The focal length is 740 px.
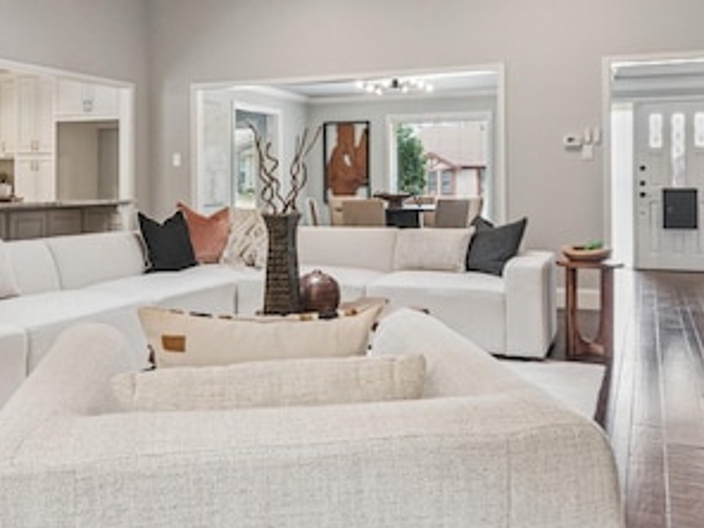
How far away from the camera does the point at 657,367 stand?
4101mm

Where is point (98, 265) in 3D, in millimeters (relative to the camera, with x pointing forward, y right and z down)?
(4643, -1597, -3)

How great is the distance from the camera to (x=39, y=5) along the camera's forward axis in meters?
5.68

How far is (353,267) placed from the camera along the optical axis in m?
5.13

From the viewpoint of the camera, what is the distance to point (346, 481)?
889 millimetres

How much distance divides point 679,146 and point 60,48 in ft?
22.9

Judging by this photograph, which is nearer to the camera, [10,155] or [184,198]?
[184,198]

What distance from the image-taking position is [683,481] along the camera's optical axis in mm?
2600

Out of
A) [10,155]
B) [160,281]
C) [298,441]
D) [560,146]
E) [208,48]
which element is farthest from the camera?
[10,155]

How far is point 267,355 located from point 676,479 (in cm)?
191

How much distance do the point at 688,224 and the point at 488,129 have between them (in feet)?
10.5

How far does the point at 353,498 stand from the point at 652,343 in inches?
168

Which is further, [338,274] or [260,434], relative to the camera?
[338,274]

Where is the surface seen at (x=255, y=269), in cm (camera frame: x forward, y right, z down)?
(505, -66, 3)

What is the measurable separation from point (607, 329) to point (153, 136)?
4650mm

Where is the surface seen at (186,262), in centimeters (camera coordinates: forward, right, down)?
(505, -113, -2)

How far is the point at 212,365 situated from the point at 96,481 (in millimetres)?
474

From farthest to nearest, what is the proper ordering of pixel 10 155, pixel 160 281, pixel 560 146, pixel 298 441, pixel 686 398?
pixel 10 155 → pixel 560 146 → pixel 160 281 → pixel 686 398 → pixel 298 441

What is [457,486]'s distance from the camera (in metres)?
0.91

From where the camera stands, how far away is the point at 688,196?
8738mm

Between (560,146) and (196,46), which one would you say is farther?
(196,46)

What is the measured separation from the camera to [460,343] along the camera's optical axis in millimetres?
1424

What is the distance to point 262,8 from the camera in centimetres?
652
